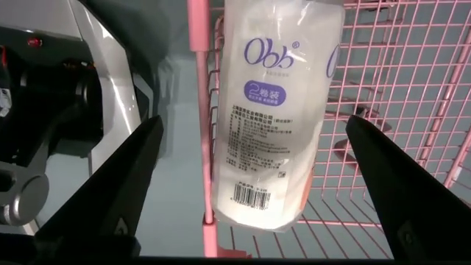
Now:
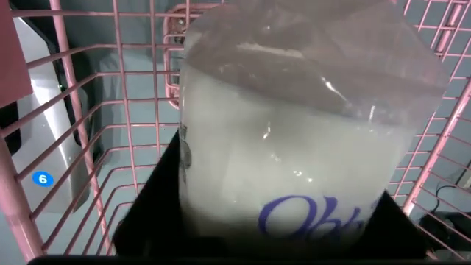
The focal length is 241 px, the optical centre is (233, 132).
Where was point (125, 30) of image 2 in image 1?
[179, 37]
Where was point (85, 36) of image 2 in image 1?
[146, 44]
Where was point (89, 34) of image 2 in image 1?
[149, 42]
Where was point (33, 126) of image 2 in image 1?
[112, 120]
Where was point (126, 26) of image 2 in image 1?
[179, 33]
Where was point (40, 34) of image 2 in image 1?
[120, 43]
